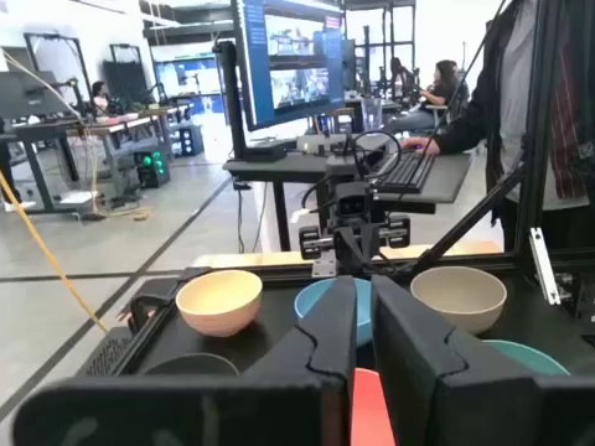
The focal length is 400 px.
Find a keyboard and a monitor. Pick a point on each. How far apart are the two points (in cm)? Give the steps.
Keyboard: pixel (399, 183), depth ~ 122.8 cm
Monitor: pixel (21, 97), depth ~ 394.2 cm
Offset across the image ~ 345.9 cm
Depth offset = 394.2 - 122.8 = 271.4 cm
Distance = sqrt(offset across the image**2 + depth offset**2) = sqrt(345.9**2 + 271.4**2) = 439.7 cm
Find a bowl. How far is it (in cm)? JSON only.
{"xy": [460, 290], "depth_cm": 71.9}
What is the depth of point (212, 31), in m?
5.645
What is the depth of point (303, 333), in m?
0.072
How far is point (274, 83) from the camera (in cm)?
134.9
